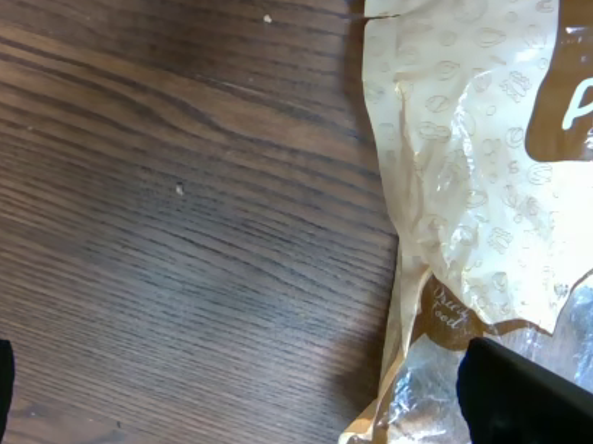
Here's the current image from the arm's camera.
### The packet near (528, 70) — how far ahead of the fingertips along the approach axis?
~1.7 in

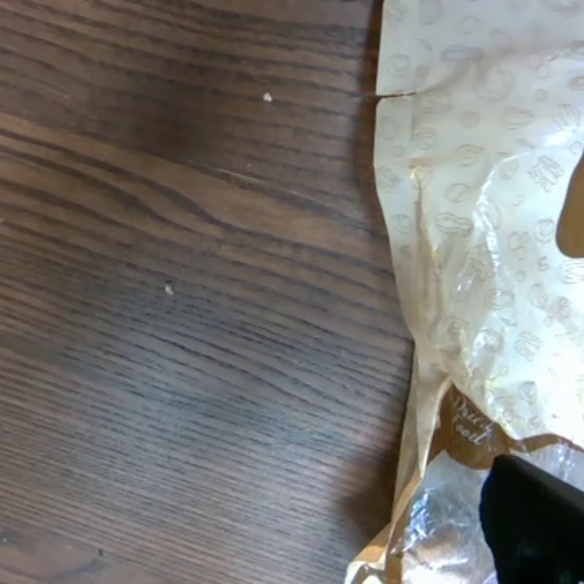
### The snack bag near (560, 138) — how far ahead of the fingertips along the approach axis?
~1.8 in

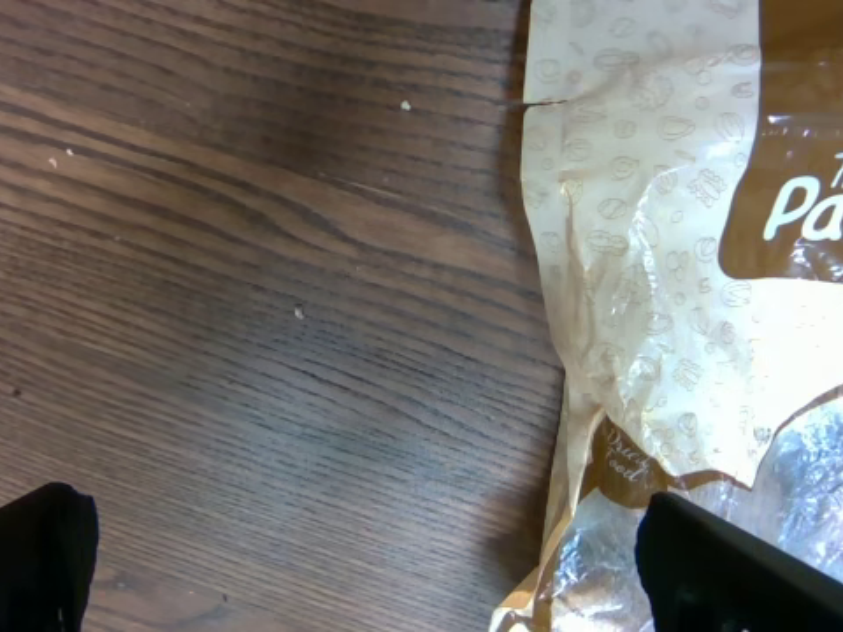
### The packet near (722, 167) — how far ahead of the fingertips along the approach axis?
~1.7 in

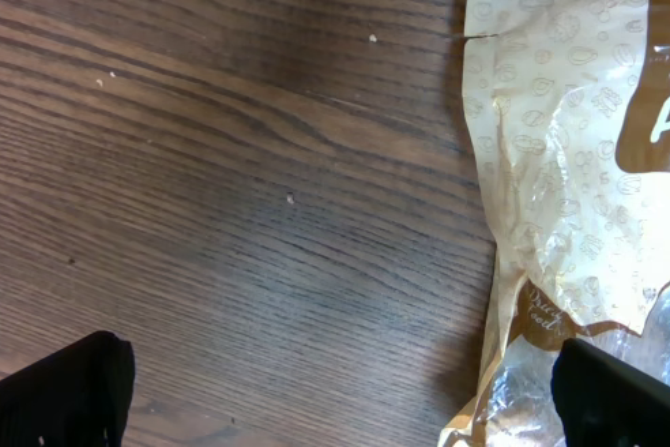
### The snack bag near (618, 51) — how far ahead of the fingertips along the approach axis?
~1.8 in

